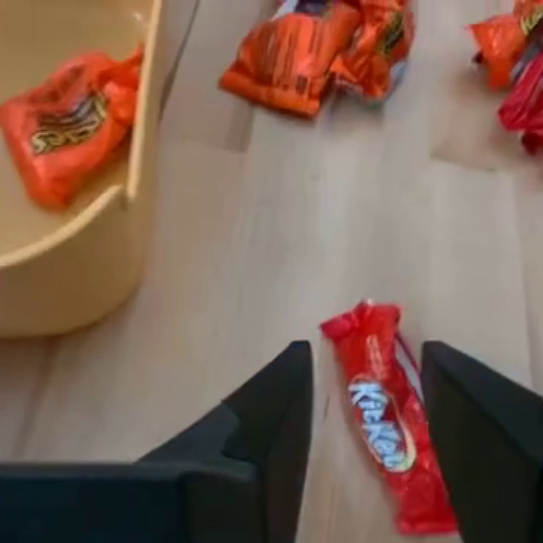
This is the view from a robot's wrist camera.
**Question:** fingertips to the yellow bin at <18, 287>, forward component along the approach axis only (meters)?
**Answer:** 0.018 metres

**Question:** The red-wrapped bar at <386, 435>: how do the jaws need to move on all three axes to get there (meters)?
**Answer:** right: 0.011 metres; down: 0.051 metres; forward: 0.040 metres

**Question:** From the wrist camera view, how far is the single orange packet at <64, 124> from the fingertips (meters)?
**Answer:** 0.167 metres

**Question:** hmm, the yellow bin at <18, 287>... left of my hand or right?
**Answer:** left

